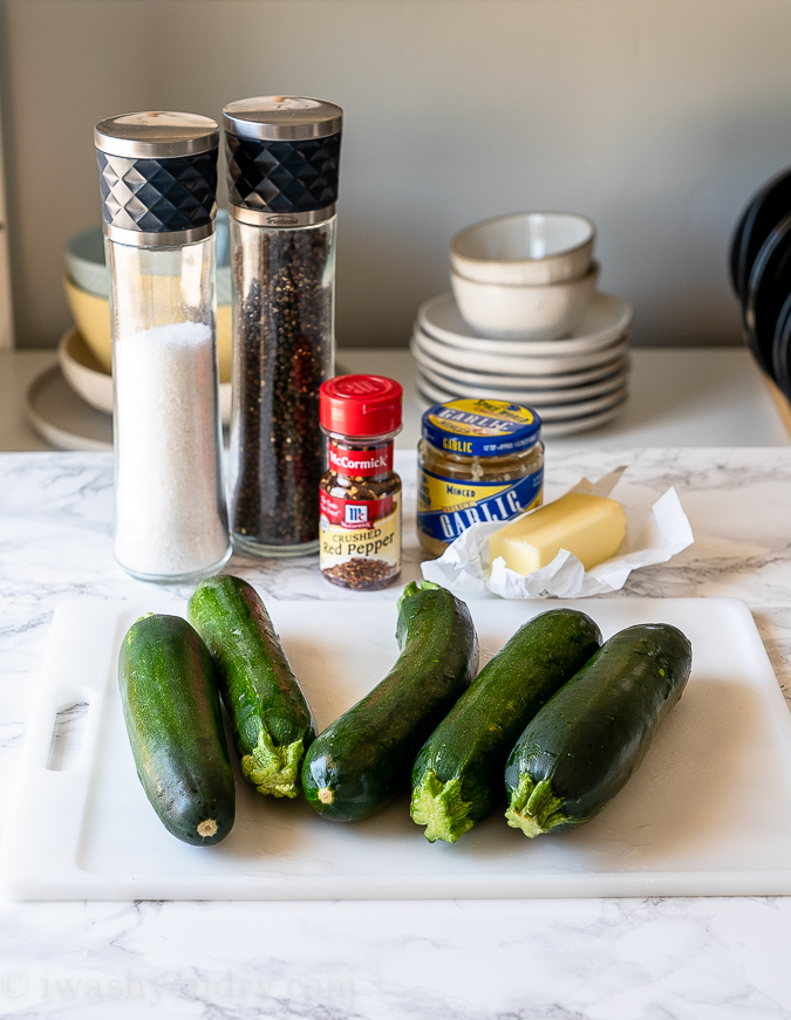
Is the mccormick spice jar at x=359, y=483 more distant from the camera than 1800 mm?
Nope.
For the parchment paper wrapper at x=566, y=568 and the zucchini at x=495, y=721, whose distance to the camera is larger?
The parchment paper wrapper.
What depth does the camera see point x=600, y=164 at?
1341 mm.
